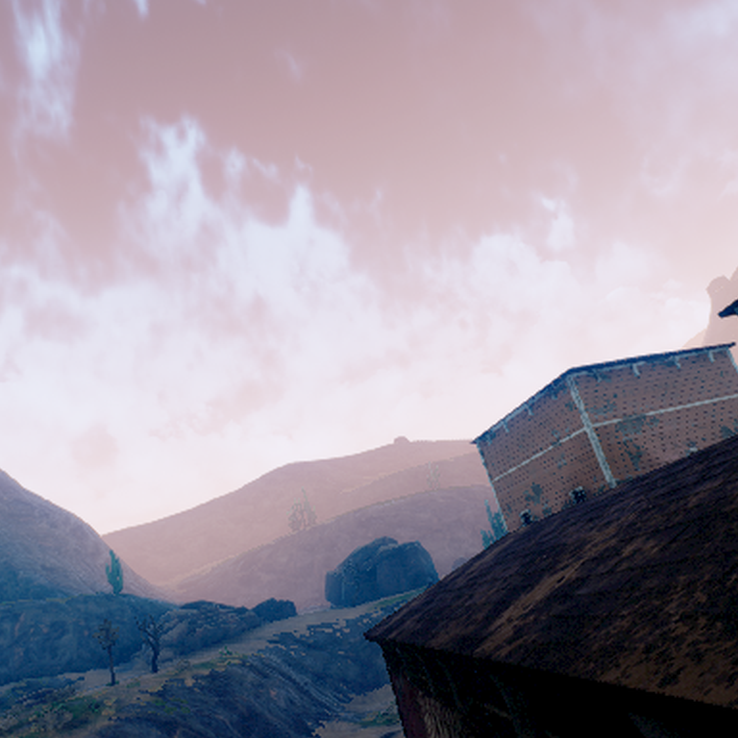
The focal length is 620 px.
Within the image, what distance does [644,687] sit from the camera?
187 centimetres

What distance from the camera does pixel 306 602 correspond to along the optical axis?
75.1 m

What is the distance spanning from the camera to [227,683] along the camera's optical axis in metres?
31.0

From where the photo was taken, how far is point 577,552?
4.41 m

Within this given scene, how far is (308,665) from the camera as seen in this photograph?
132 ft

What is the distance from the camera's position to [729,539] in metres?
2.56

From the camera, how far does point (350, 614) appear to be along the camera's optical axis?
47.5 m

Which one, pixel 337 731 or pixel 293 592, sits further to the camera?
pixel 293 592

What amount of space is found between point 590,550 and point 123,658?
5519 centimetres

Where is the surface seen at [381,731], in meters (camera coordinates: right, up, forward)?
(0.57, -16.95, 28.08)

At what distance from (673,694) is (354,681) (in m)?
42.6

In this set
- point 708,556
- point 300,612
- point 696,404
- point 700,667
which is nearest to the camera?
point 700,667

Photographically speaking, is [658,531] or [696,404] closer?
[658,531]

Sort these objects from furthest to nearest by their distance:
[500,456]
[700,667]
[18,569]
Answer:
[18,569] > [500,456] > [700,667]

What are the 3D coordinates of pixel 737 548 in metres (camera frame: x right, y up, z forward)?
(1.43, -0.71, 2.40)

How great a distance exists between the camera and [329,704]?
3412cm

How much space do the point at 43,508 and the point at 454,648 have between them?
85103 mm

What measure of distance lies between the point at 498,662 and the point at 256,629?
48.2 meters

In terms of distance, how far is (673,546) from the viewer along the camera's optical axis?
9.79 feet

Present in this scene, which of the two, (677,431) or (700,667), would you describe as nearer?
(700,667)

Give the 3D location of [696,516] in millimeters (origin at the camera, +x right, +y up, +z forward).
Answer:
(1697, -771, 3197)

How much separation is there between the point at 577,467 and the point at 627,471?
182 cm

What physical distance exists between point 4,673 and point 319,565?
39.6 metres
